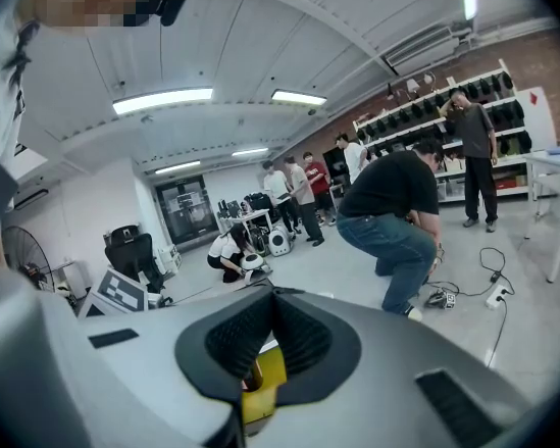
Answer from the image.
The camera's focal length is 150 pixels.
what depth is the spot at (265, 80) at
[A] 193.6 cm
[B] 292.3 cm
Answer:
[A] 193.6 cm
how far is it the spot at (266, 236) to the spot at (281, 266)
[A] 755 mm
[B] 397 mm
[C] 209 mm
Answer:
[A] 755 mm
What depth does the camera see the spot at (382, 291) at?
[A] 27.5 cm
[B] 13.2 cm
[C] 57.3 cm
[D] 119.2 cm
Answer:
[D] 119.2 cm
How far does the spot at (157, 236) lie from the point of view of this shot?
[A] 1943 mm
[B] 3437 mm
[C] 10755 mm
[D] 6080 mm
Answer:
[B] 3437 mm
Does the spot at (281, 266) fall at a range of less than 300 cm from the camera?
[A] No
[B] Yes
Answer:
[B] Yes
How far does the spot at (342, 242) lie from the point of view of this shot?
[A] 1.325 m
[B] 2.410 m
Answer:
[B] 2.410 m
